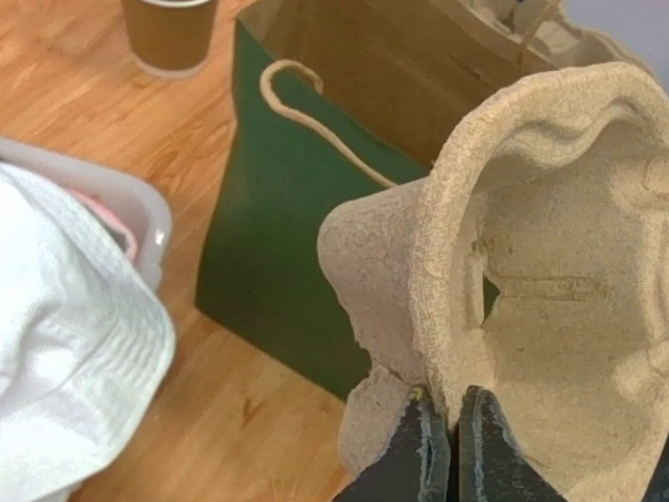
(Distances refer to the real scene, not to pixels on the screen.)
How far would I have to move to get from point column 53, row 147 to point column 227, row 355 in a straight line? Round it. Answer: 9 in
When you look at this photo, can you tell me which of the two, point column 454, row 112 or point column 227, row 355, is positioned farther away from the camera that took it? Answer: Point column 227, row 355
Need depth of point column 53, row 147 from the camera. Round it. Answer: 27 in
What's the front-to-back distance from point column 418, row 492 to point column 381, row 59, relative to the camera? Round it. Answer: 16 in
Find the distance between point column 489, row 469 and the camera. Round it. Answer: 4 in
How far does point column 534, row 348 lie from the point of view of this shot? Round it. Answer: 8 in
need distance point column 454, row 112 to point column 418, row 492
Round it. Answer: 16 in
